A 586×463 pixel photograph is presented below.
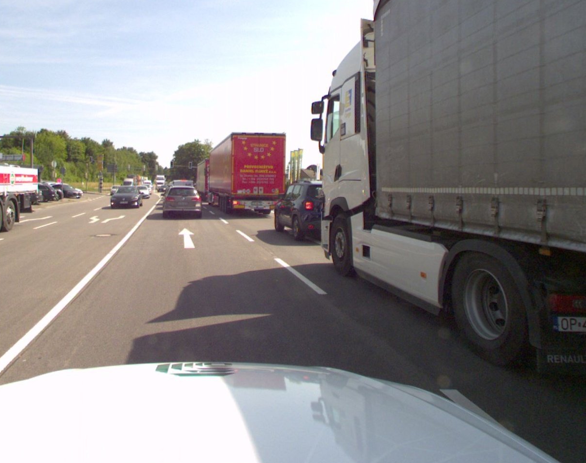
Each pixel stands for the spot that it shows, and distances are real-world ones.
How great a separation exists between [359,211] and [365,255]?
0.69 meters

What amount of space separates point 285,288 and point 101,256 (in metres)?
4.44

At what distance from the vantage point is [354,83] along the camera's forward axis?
746cm

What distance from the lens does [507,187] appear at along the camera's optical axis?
13.6 ft

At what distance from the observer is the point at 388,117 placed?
626 centimetres

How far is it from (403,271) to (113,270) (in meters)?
4.77

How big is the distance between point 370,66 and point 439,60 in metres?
2.34

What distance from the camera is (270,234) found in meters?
14.4

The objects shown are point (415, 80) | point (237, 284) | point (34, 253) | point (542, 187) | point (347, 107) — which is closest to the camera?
point (542, 187)

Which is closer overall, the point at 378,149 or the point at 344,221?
the point at 378,149

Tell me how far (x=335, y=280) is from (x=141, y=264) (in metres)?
3.54

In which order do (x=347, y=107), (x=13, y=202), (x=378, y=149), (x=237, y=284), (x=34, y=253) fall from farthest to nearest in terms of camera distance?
(x=13, y=202), (x=34, y=253), (x=347, y=107), (x=237, y=284), (x=378, y=149)

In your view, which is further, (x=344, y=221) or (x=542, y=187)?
(x=344, y=221)

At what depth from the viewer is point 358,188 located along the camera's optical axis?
24.3 feet

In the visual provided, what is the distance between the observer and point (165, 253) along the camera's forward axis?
32.9ft

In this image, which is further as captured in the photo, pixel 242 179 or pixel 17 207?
pixel 242 179

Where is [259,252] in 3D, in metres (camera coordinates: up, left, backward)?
(-0.45, 0.81, -10.42)

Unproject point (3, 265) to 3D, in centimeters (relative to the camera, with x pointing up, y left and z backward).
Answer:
(-70, 549, -805)

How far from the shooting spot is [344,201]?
26.1 feet

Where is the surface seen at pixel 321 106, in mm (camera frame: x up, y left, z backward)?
(2275, -482, -8793)

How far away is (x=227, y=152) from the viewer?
930 inches

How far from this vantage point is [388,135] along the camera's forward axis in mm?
6202

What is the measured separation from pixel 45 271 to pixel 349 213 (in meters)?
5.29
